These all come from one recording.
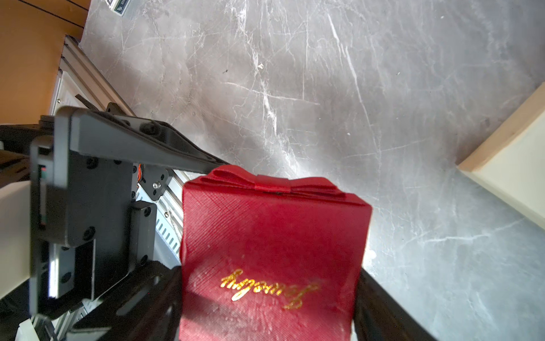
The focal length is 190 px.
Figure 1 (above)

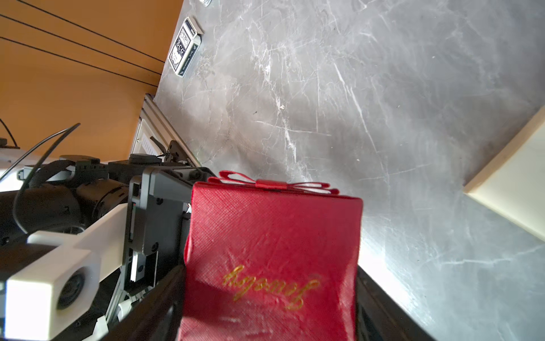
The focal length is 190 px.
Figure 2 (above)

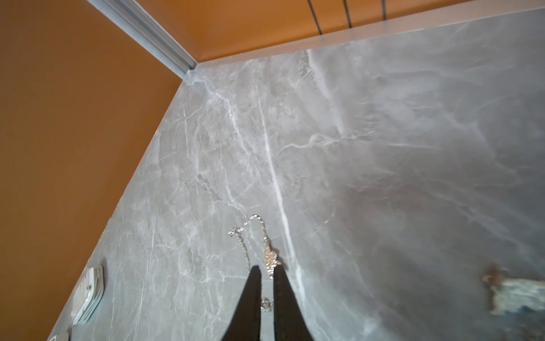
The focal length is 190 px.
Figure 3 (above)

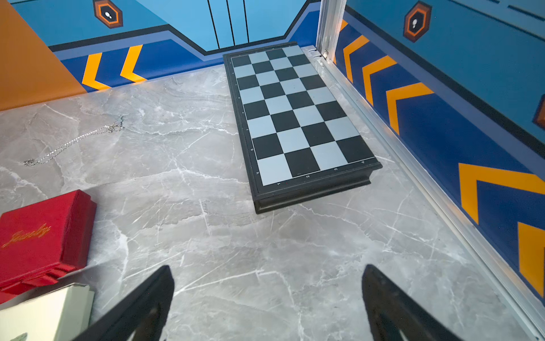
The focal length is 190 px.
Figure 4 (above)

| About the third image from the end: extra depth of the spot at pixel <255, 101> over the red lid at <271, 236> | 25.0 centimeters. |
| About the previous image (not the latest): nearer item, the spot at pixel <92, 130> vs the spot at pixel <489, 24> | The spot at pixel <489, 24>. |
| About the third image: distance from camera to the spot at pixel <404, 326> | 10.1 centimeters. |
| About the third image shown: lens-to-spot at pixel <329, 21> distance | 22.8 centimeters. |
